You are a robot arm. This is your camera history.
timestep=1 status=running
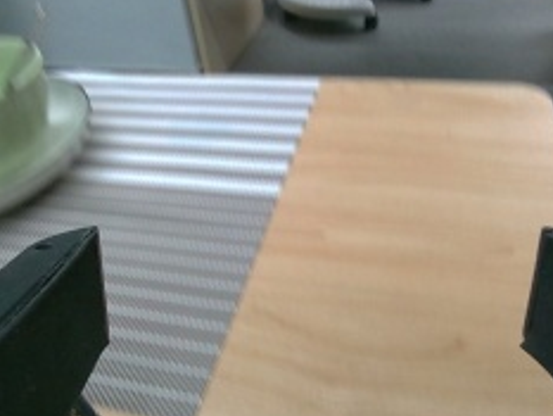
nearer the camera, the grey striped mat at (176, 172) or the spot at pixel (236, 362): the spot at pixel (236, 362)
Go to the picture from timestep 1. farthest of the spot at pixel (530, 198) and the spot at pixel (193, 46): the spot at pixel (193, 46)
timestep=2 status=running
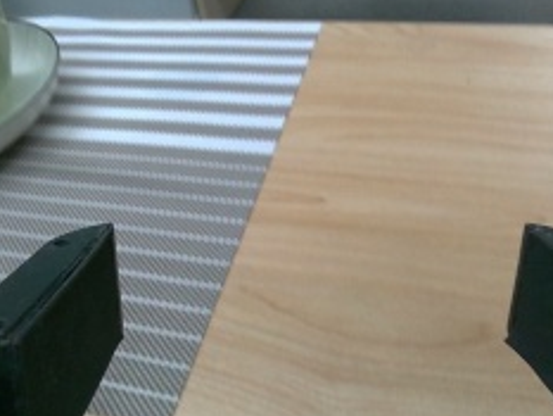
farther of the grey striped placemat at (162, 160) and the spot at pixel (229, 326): the grey striped placemat at (162, 160)
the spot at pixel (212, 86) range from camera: 33.3 centimeters
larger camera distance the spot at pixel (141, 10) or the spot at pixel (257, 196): the spot at pixel (141, 10)
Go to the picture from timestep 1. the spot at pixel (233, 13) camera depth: 176.2 centimeters
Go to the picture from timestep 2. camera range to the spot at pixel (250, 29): 38.3 centimeters
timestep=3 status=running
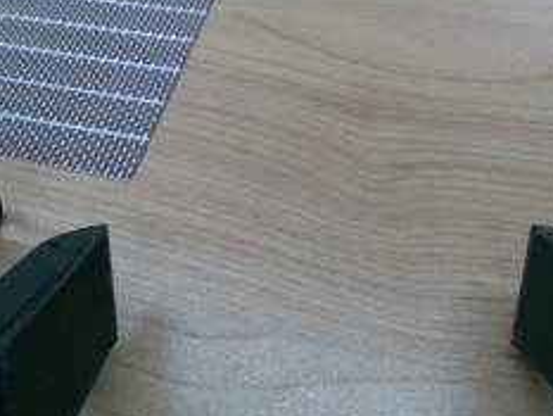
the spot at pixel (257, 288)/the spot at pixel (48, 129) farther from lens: the spot at pixel (48, 129)
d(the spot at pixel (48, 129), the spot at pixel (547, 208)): 12.7 centimeters
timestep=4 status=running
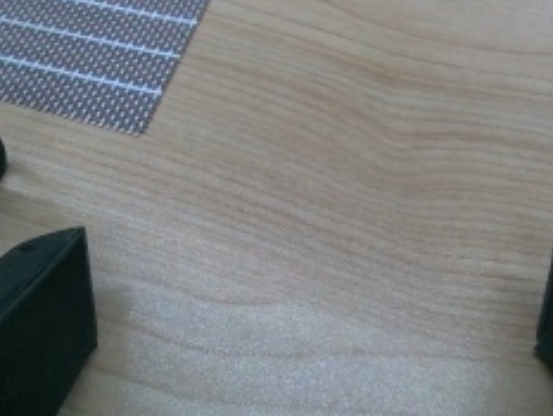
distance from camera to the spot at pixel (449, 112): 12.6 centimeters
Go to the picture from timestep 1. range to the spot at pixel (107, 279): 28.0 centimeters
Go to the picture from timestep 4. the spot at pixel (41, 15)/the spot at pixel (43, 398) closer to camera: the spot at pixel (43, 398)
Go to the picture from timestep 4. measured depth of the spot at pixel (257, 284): 10.4 centimeters
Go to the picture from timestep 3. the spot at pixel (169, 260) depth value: 11.6 centimeters
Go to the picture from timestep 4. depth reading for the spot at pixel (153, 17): 14.1 centimeters
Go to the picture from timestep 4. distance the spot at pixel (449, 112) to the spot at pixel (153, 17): 8.2 centimeters
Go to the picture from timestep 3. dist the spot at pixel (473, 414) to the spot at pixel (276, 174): 6.8 centimeters
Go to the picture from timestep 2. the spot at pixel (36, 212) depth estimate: 26.6 centimeters
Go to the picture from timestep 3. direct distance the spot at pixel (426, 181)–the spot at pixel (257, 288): 4.9 centimeters
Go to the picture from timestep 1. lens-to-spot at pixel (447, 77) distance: 159.6 centimeters
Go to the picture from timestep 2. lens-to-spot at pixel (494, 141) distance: 26.5 centimeters
